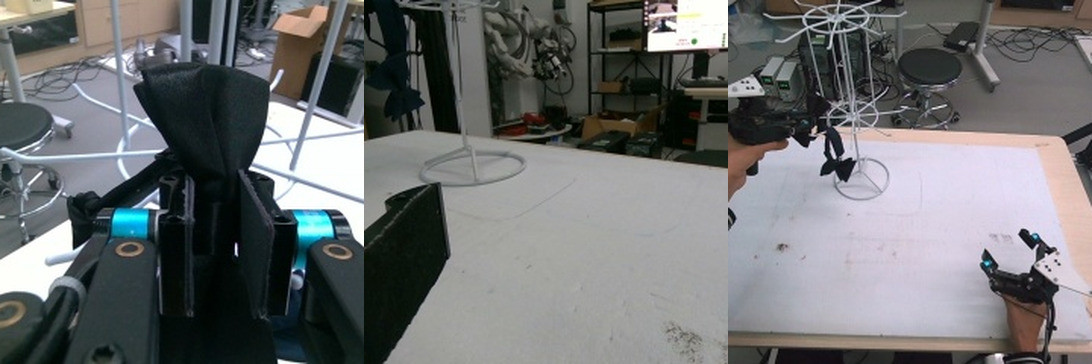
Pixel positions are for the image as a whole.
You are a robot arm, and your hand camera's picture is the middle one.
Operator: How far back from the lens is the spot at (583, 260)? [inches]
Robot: roughly 9.2 inches
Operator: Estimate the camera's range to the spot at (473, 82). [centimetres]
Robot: roughly 230.2 centimetres
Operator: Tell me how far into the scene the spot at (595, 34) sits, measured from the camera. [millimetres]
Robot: roughly 3143 millimetres
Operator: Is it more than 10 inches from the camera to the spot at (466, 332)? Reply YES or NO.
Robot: NO
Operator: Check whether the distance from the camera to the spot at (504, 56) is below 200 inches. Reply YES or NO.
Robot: YES
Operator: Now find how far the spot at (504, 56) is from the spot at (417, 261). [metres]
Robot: roughly 2.825 metres
